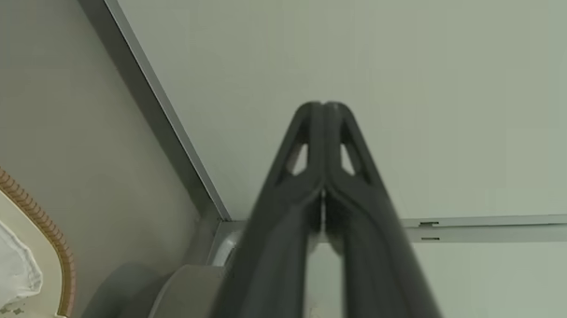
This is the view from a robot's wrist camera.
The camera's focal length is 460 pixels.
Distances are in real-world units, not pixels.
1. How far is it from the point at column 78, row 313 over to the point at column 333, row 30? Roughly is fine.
0.54 meters
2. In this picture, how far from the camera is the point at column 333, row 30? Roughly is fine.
0.61 meters
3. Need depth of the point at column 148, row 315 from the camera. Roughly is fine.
0.67 meters
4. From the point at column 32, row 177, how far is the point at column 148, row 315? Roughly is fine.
0.24 meters
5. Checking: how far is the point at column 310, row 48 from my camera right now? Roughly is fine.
0.64 meters
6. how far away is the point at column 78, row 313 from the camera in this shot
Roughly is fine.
0.69 meters
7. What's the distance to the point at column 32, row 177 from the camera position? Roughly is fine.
0.61 meters
